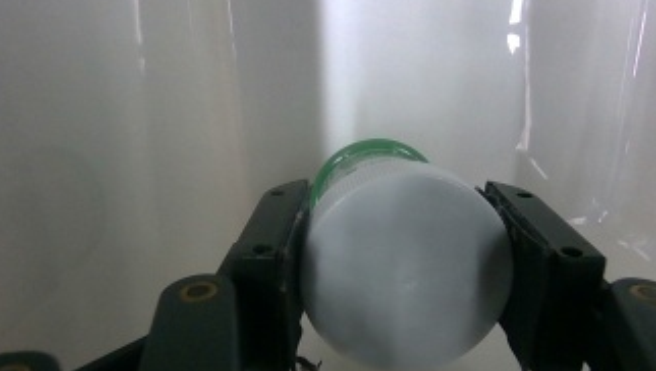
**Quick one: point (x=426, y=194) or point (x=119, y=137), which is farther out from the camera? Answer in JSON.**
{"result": "point (x=119, y=137)"}

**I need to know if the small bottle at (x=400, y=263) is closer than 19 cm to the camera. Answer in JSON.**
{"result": true}

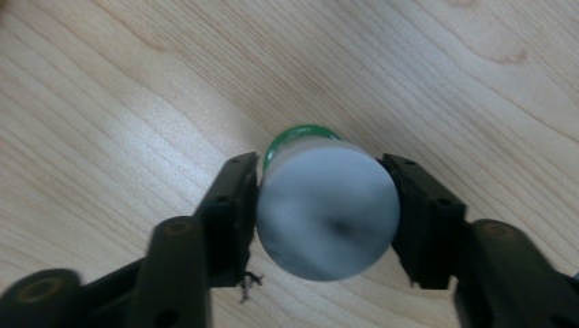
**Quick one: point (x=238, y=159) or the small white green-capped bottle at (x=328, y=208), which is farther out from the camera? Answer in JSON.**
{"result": "point (x=238, y=159)"}

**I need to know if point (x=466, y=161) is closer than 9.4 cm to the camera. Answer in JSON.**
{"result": false}

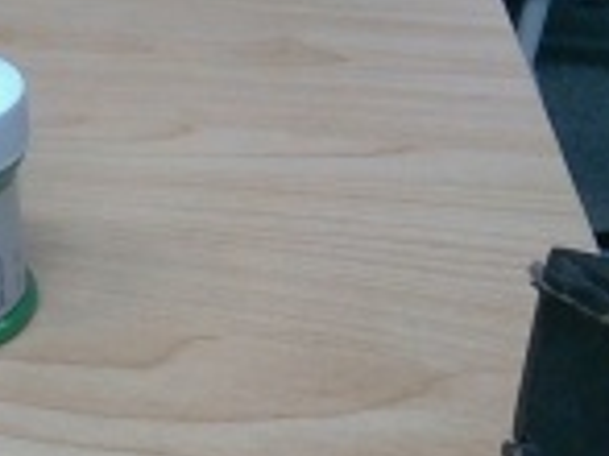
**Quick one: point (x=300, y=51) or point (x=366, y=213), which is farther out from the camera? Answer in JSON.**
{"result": "point (x=300, y=51)"}

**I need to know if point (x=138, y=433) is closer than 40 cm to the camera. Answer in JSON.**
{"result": true}

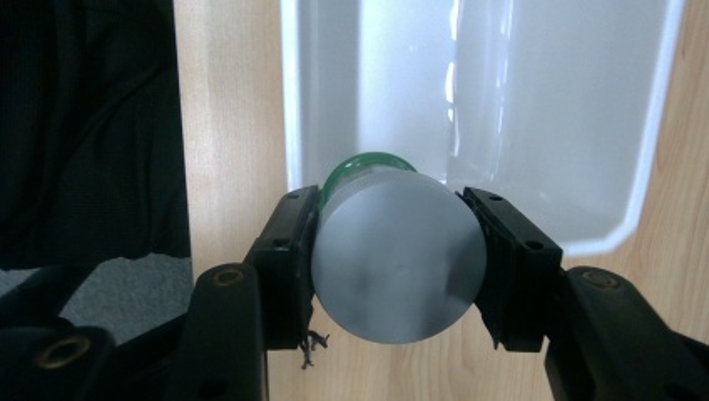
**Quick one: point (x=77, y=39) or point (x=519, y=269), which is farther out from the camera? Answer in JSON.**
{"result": "point (x=77, y=39)"}

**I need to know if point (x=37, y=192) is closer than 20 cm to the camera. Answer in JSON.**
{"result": false}

